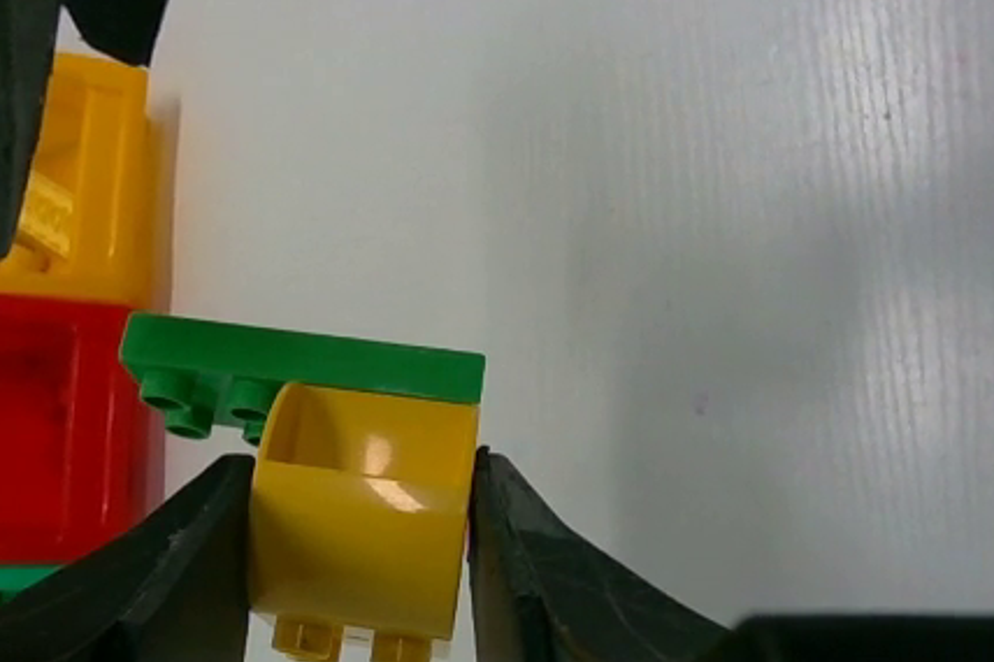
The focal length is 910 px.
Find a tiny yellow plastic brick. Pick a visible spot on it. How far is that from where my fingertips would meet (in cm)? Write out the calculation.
Where the fingertips would meet: pixel (358, 476), depth ≈ 14.9 cm
Tiny yellow plastic brick: pixel (358, 502), depth ≈ 13.0 cm
Ahead = object depth − fingertip depth = 13.0 − 14.9 = -1.9 cm
Right of the fingertips ≈ 0.1 cm
Down from the fingertips ≈ 0.2 cm
Total distance = √(ahead² + right² + down²) = √((-1.9)² + 0.1² + 0.2²) = 1.9 cm
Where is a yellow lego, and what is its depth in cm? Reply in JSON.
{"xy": [87, 231], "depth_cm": 42.9}
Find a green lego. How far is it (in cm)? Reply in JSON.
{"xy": [210, 375], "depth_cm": 15.6}
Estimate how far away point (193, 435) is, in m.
0.166
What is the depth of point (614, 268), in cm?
32.5
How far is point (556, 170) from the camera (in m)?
0.342
